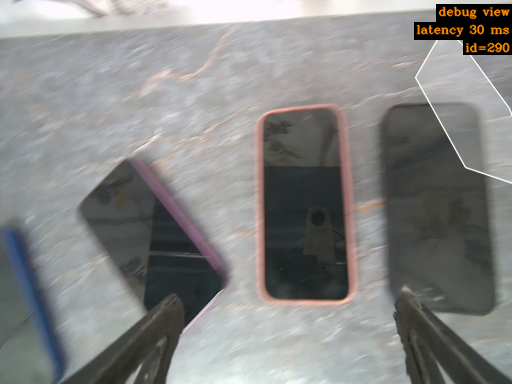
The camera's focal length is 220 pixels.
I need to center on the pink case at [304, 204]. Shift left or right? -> right
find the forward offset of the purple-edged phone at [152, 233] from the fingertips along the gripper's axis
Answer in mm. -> ~91 mm
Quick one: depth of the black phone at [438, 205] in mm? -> ~164 mm
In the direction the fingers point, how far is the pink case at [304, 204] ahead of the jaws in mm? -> ~90 mm
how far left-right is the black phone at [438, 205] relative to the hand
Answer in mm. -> 116 mm right
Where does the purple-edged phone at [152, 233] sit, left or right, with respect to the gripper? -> left
